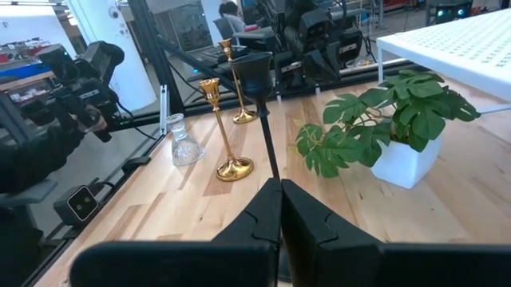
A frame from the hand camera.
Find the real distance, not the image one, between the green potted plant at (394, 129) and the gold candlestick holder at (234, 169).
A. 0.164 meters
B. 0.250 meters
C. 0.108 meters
B.
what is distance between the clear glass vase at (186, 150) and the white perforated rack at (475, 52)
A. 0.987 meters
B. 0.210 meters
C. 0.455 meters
C.
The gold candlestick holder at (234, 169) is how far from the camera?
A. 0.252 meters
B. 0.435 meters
B.
